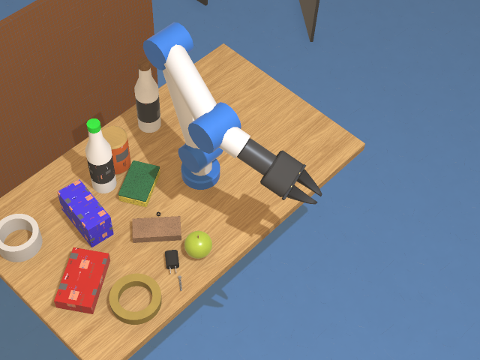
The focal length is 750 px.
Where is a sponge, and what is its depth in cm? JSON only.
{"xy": [139, 184], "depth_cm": 184.0}
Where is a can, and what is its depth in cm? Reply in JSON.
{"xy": [118, 148], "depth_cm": 180.7}
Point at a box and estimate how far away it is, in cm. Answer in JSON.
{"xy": [85, 213], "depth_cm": 172.7}
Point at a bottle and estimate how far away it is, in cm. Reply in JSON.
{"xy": [147, 98], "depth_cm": 186.7}
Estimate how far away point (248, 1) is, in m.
3.543
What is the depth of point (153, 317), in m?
1.662
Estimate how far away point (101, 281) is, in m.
1.690
